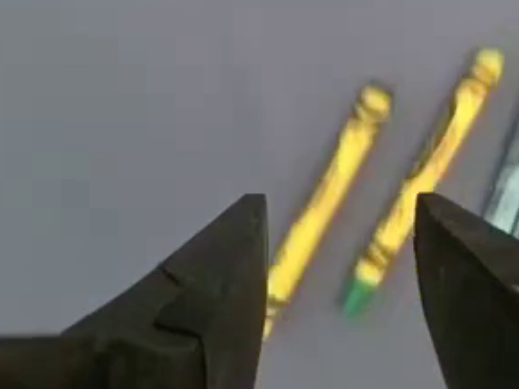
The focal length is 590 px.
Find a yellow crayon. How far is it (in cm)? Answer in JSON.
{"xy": [482, 76], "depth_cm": 17.4}
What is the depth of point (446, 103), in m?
0.179
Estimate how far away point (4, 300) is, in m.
0.159
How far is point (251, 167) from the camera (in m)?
0.170
